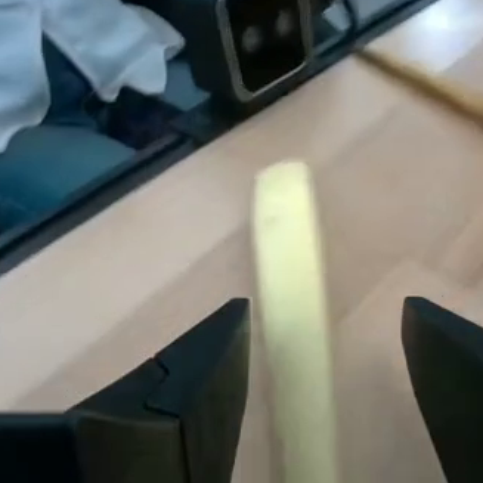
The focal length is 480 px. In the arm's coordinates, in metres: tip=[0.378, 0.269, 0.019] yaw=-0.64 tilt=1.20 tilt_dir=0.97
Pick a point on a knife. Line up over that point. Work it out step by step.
Knife: at (296, 321)
Where the gripper would land: (327, 351)
Offset right in the image: about -0.008 m
Offset up in the image: about 0.008 m
Image right, in the arm's axes = (cos(yaw), sin(yaw)) = (cos(-0.64), sin(-0.64)) = (0.802, -0.597)
Image up, in the arm's axes = (-sin(yaw), cos(yaw)) = (0.597, 0.802)
Move = offset right * image right + offset up * image up = -0.008 * (0.802, -0.597) + 0.008 * (0.597, 0.802) = (-0.002, 0.011) m
Target = tip + move = (0.378, 0.269) + (-0.002, 0.011) = (0.376, 0.280) m
Distance to move = sqrt((-0.002)^2 + 0.011^2) = 0.011 m
Already lined up (within 0.02 m)? 0.011 < 0.02, so yes
